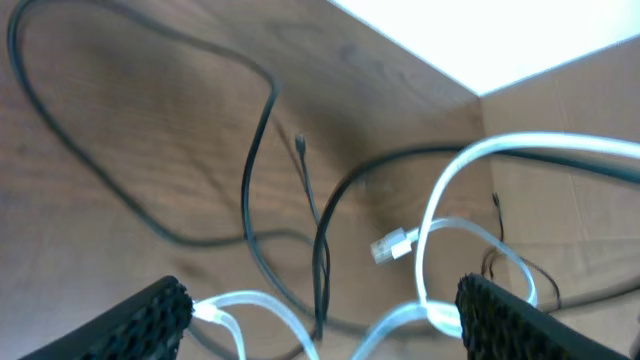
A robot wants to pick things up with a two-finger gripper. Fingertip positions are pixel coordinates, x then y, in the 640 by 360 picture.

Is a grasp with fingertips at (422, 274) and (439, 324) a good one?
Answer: Yes

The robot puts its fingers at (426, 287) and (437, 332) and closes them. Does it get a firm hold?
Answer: Yes

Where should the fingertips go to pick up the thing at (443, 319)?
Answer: [[419, 323], [442, 296]]

